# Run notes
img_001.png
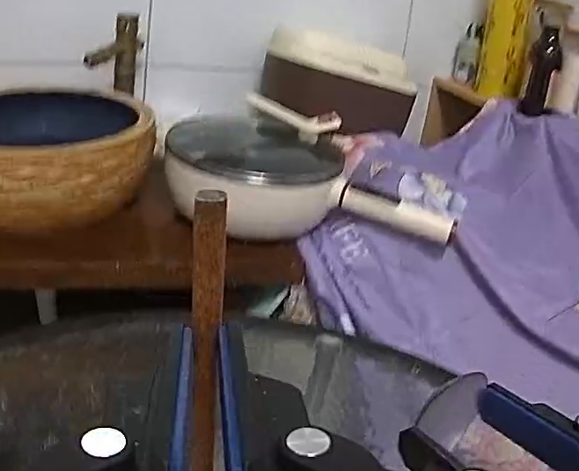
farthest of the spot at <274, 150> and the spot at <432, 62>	spot at <432, 62>
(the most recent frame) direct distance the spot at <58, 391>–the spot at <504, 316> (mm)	628
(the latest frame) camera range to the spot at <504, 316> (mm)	776
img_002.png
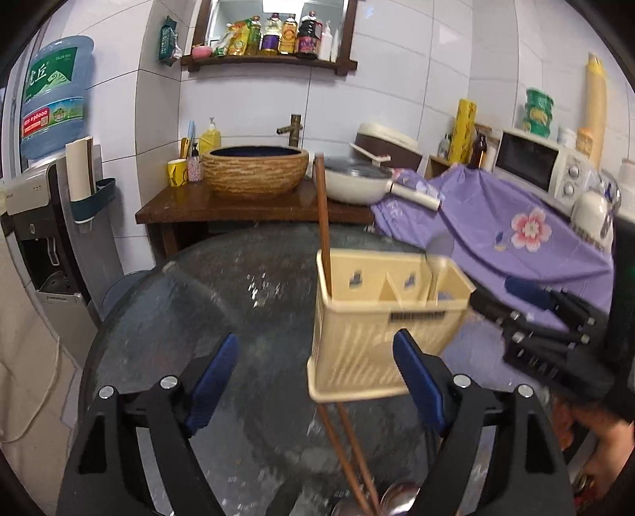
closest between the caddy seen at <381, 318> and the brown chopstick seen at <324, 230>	caddy
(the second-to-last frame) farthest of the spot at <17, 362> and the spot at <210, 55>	spot at <210, 55>
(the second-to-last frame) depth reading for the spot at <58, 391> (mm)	487
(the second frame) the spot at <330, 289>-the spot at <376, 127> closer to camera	spot at <330, 289>
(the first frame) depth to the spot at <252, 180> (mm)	737
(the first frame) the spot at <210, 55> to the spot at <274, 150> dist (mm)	376
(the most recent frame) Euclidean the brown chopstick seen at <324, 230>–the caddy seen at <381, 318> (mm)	84
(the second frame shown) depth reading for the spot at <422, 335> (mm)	190
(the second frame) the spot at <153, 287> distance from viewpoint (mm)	367
